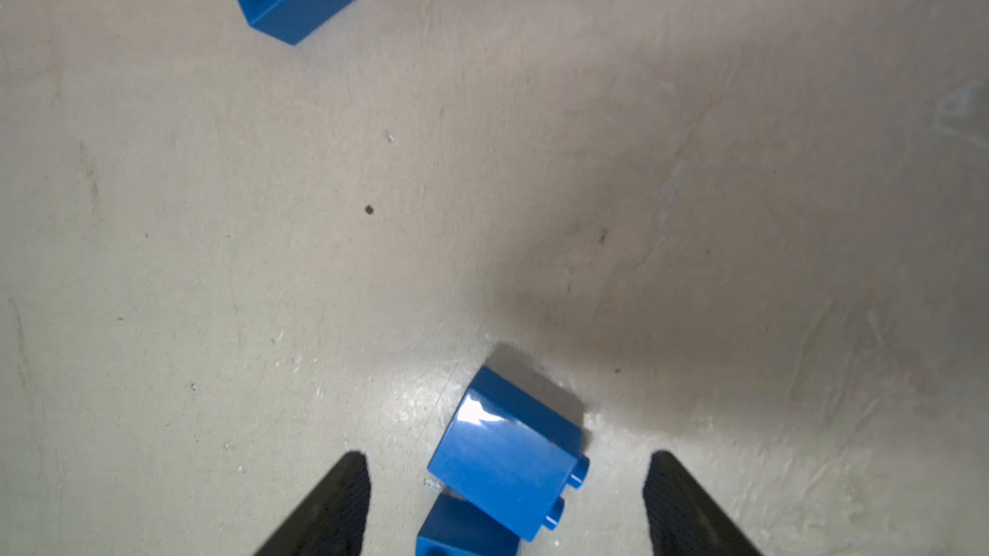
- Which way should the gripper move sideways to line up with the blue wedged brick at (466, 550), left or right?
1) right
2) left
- 2) left
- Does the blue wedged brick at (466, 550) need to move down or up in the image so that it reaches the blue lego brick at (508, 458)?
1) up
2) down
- 1) up
